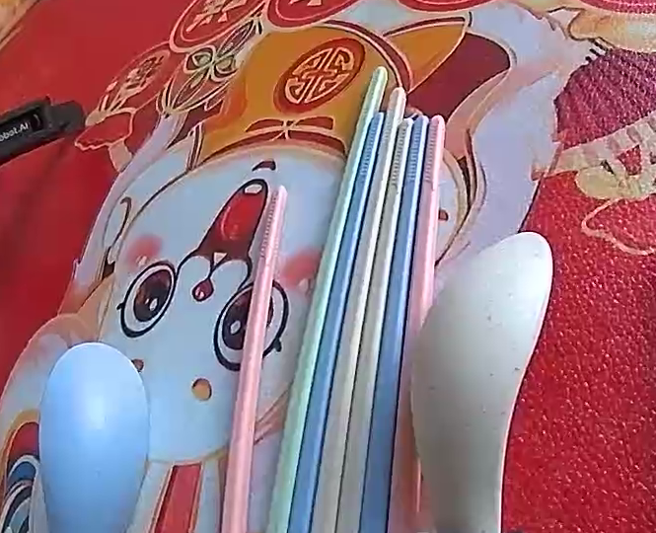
- the surface at (638, 234) distance to camera: 0.142 m.
- proximity winner the surface at (199, 66) vs the white spoon at pixel (470, 381): The white spoon at pixel (470, 381).
- depth separation the surface at (624, 454) to the surface at (433, 246): 0.052 m.
- less depth (the surface at (39, 502) vs the surface at (616, 460)): The surface at (616, 460).
